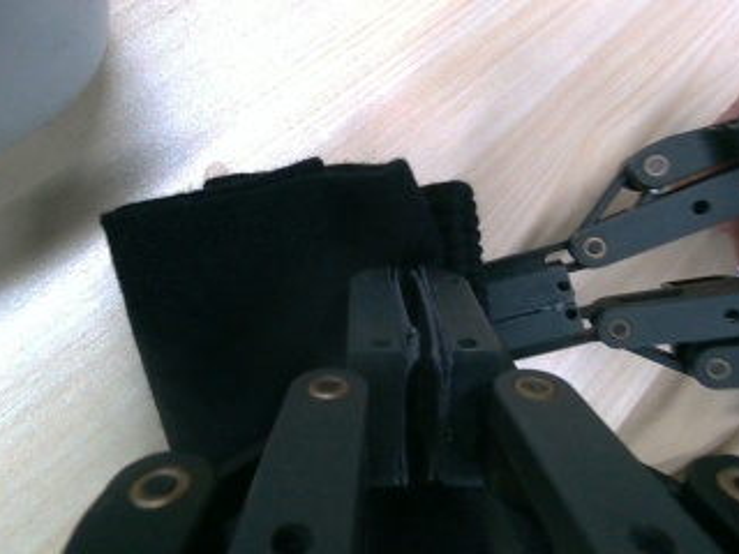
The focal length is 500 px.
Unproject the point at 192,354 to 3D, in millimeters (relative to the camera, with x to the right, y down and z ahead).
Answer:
(-33, 14, 92)

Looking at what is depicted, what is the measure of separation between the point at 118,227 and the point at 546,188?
0.14 metres

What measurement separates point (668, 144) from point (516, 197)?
0.06 metres

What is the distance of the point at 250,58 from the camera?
0.14m

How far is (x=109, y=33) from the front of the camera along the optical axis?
0.398 ft

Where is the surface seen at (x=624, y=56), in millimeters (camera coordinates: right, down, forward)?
(97, -84, 193)

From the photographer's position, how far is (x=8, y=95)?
8.6 cm

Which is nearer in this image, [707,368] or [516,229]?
[707,368]

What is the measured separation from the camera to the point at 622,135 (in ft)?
0.63

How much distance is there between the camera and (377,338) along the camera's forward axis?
0.260 ft

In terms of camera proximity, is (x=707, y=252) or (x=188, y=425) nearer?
(x=188, y=425)

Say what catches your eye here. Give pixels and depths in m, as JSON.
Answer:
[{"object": "black sock", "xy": [259, 301], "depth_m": 0.092}]

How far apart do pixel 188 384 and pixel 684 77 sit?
22.3cm

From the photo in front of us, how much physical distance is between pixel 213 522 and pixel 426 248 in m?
0.06

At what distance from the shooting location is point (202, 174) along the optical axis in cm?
12.9

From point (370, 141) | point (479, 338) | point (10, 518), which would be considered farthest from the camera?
point (370, 141)

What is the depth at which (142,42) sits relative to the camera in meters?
0.12

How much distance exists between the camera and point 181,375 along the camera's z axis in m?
0.09
